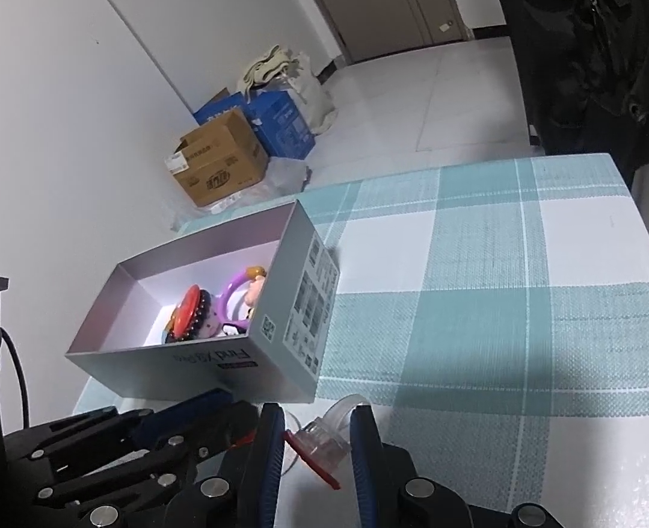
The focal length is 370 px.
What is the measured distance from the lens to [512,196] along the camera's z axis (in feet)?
0.751

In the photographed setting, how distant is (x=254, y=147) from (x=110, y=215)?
0.507 m

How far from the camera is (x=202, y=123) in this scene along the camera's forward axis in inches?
51.47

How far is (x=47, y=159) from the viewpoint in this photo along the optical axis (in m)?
0.813

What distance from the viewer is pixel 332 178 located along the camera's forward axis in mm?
1240

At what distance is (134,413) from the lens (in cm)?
16.2

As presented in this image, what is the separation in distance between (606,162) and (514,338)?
171mm

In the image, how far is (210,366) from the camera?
6.82 inches

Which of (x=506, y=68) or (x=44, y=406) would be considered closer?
(x=44, y=406)

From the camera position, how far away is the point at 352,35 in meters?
2.176

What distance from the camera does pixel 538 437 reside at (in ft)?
0.400

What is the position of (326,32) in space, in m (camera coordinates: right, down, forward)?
(0.024, -1.593, 2.178)

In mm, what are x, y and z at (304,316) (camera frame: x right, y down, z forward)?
(-10, 28, 194)

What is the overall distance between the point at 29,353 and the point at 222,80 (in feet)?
4.248

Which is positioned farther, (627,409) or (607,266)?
(607,266)

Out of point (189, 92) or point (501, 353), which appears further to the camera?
point (189, 92)

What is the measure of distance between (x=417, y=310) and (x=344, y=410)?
0.081 m

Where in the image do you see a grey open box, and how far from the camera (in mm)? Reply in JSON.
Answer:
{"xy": [212, 364], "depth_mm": 172}
